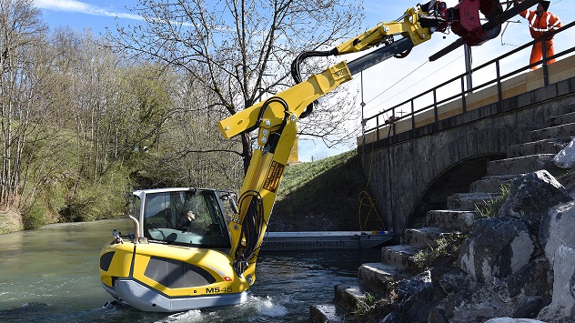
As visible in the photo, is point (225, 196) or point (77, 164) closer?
point (225, 196)

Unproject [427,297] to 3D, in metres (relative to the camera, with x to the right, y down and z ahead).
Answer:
(1.42, 1.39, 5.53)

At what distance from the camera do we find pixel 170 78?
73.7 ft

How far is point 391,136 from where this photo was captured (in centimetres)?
2018

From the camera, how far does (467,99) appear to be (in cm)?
1499

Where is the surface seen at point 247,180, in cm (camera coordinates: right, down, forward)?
(-64, 31, 875)

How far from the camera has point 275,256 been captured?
18041 millimetres

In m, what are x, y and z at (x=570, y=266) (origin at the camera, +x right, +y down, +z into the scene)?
(2.08, 0.77, 3.98)

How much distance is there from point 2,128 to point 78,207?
273 inches

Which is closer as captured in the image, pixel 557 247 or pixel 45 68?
pixel 557 247

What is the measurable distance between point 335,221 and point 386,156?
3535 millimetres

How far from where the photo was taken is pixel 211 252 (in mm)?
9029

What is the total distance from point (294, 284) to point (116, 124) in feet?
107

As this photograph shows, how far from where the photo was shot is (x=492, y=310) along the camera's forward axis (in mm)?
4842

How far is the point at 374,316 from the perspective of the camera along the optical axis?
19.2ft

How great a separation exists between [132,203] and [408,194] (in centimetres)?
1088

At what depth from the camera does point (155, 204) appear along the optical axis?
954 centimetres

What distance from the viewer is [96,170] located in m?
39.4

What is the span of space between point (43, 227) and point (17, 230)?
249cm

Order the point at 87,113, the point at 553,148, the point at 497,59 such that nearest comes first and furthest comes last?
the point at 553,148
the point at 497,59
the point at 87,113

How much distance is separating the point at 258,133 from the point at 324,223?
559 inches

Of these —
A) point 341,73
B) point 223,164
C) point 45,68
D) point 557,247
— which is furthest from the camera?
point 45,68

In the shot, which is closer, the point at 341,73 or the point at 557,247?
the point at 557,247
